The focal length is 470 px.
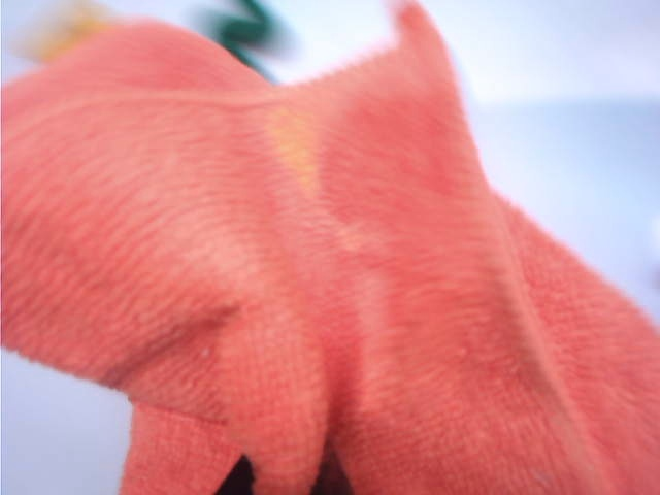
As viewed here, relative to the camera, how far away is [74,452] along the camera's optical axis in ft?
0.528

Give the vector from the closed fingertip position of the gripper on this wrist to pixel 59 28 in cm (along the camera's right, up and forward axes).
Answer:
(-9.2, 11.7, 7.6)

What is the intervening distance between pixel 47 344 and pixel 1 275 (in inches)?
0.59

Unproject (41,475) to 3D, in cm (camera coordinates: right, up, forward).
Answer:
(-10.3, -8.1, 16.4)

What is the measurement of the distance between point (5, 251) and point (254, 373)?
0.159 feet

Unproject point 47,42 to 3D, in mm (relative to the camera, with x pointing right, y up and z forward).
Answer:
(-106, 75, 173)

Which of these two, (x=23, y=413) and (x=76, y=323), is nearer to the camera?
(x=76, y=323)

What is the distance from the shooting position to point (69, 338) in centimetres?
8.7

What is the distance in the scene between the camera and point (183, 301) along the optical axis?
0.086m

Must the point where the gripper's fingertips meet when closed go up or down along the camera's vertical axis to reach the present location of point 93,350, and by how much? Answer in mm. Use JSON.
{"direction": "up", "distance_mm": 18}

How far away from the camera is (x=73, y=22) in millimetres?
170

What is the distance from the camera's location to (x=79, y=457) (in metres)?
0.160

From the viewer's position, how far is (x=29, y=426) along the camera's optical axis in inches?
6.58

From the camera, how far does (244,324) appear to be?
0.088 metres

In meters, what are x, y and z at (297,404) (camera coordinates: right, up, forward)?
(-0.007, -0.028, 0.083)

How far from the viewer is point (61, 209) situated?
83 mm

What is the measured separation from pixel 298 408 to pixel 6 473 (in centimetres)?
15.2

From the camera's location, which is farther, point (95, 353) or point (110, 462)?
point (110, 462)

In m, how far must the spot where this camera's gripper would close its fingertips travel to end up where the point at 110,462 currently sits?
0.096

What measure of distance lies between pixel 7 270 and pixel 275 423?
54 mm

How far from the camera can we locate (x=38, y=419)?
0.166 metres

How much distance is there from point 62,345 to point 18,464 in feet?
0.388
